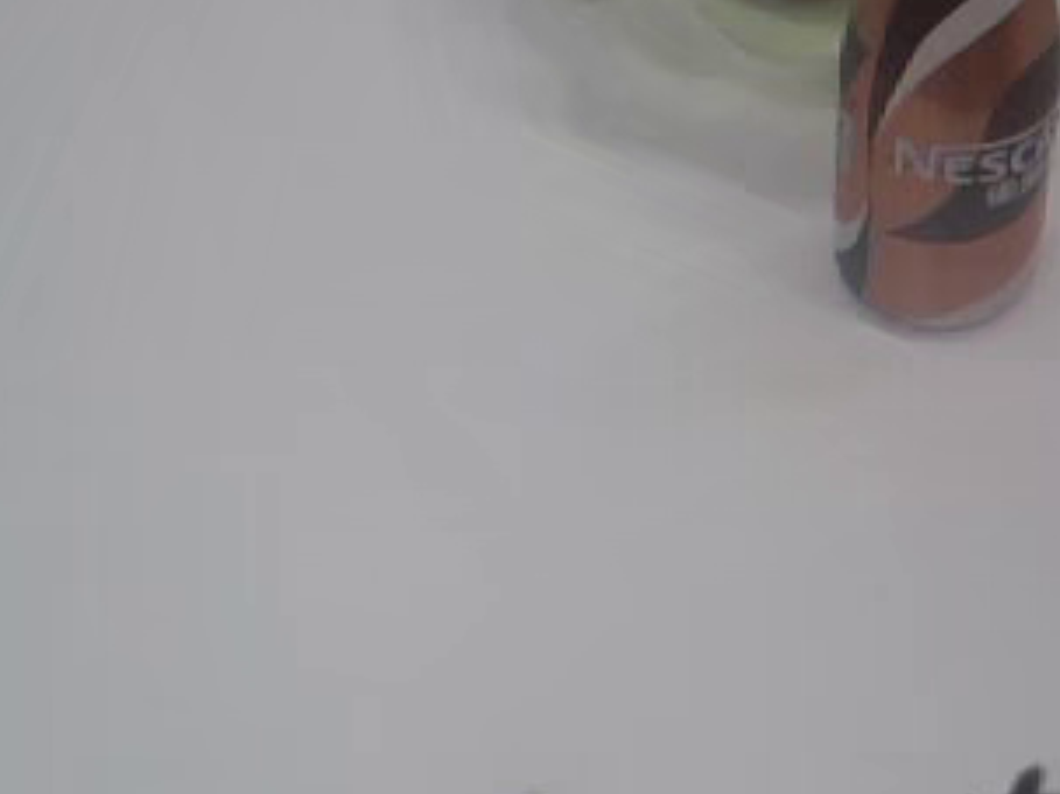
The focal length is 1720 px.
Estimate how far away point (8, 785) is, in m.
0.395
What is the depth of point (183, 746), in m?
0.400
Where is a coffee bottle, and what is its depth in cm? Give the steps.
Location: (949, 64)
Edges: (860, 5), (1059, 11)
Apparent size = sqrt((1059 - 860)^2 + (11 - 5)^2) = 199 px
Actual size ≈ 4.8 cm
Distance = focal length * actual size / apparent size = 1720 * 4.8 / 199 = 41.5 cm
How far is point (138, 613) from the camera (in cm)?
42.4
